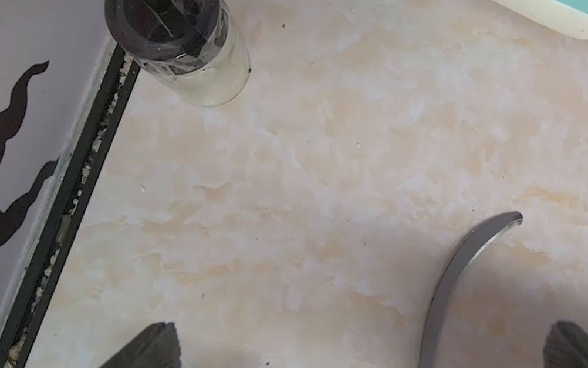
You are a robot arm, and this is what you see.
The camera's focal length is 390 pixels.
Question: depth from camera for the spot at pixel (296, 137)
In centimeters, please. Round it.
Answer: 33

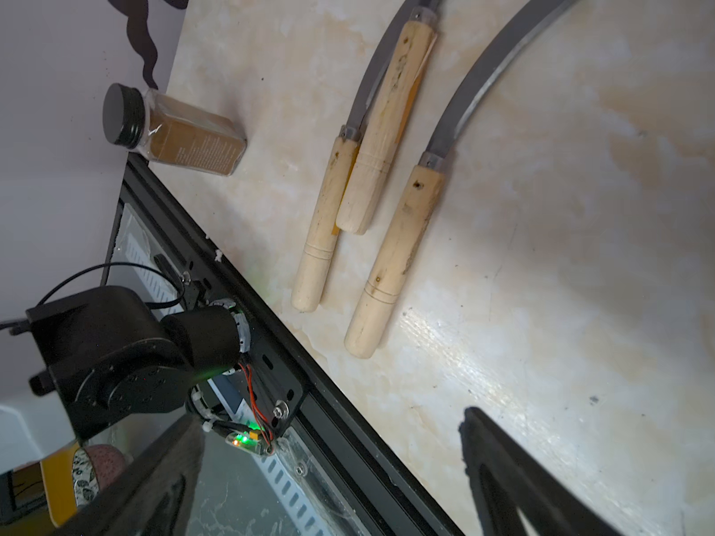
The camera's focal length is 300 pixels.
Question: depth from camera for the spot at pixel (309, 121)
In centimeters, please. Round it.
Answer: 25

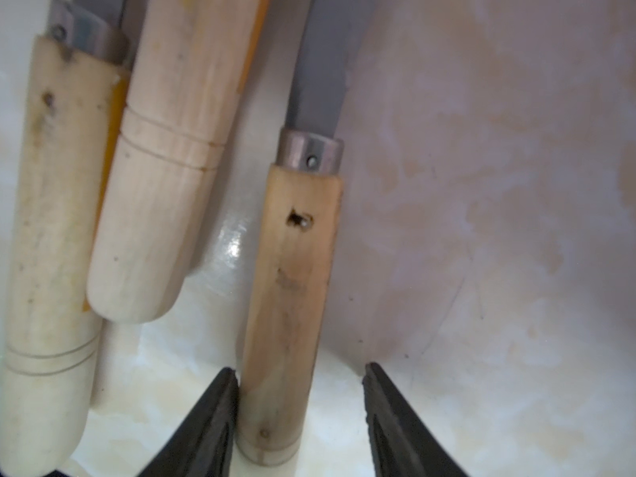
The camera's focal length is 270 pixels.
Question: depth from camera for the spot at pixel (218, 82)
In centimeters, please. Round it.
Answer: 6

